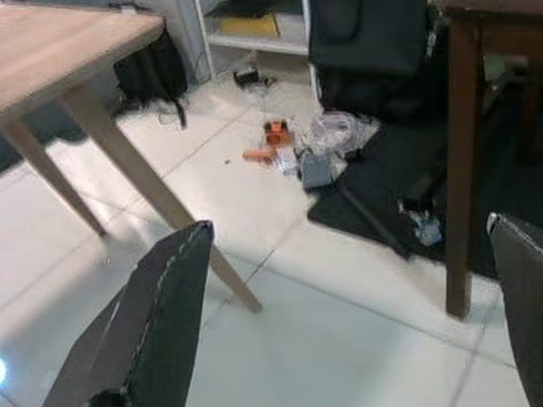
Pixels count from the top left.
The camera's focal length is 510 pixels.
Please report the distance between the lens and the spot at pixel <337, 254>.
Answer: Roughly 1175mm.
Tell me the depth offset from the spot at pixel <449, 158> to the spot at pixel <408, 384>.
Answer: Roughly 155mm.
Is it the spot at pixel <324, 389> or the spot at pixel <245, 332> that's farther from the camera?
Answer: The spot at pixel <245, 332>.
